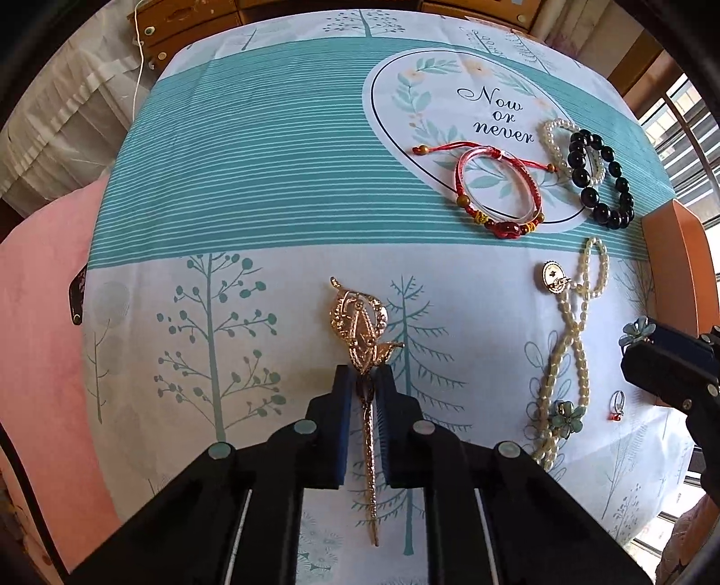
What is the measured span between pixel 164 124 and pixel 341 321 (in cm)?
23.3

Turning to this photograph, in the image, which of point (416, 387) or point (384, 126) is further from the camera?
point (384, 126)

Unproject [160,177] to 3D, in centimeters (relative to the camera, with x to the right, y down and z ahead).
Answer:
(-14.6, -9.5, 14.9)

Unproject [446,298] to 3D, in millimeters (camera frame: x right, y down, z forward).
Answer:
(44, -3, 135)

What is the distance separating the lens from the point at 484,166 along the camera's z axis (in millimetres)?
147

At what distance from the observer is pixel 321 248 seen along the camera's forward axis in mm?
139

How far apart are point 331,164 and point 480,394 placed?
0.496 ft

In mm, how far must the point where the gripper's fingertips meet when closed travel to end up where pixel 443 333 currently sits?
47

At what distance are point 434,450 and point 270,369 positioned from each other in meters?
0.090

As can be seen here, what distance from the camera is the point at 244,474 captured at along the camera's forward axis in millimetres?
63

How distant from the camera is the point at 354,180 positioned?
0.145m

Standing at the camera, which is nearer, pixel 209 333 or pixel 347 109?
pixel 209 333

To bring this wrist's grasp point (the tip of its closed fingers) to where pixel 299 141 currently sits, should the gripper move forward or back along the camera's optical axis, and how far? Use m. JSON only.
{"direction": "forward", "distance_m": 0.019}

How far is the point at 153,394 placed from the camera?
12.7cm

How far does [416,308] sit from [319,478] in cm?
9.1

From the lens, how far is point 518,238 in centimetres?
13.9

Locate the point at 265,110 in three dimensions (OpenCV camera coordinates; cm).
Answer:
(-6.7, -14.1, 15.5)

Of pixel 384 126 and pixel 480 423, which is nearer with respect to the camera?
pixel 480 423

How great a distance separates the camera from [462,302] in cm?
13.4

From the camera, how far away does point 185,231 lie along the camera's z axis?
0.142 metres

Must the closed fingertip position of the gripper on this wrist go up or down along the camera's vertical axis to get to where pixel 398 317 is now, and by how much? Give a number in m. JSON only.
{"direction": "up", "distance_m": 0.029}

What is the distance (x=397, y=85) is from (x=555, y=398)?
23.8cm

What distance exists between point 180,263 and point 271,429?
0.354ft

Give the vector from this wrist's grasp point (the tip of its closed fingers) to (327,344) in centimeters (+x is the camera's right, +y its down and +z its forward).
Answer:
(-1.4, -1.6, 0.1)

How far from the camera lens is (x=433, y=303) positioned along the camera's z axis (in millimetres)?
134
